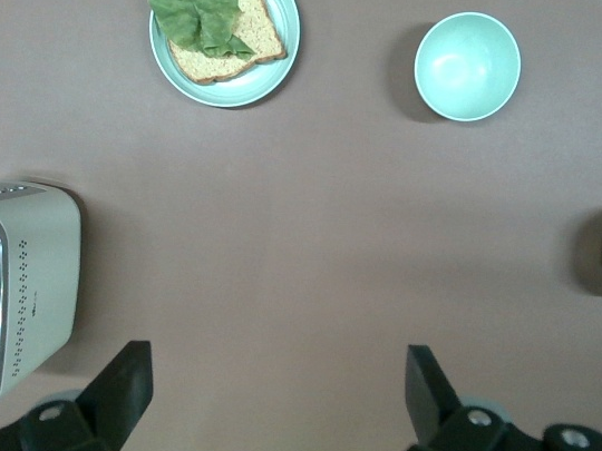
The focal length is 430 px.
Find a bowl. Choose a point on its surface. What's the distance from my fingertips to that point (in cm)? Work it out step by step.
Where the fingertips would meet: at (279, 368), depth ≈ 16.4 cm
Bowl: at (467, 60), depth ≈ 59.0 cm
Ahead = object depth − fingertip depth = 59.0 − 16.4 = 42.6 cm
Right of the fingertips ≈ 23.1 cm
Down from the fingertips ≈ -26.1 cm
Total distance = √(ahead² + right² + down²) = √(42.6² + 23.1² + (-26.1)²) = 55.0 cm
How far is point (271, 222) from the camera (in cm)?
63.2
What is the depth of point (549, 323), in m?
0.65
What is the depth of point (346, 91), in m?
0.61
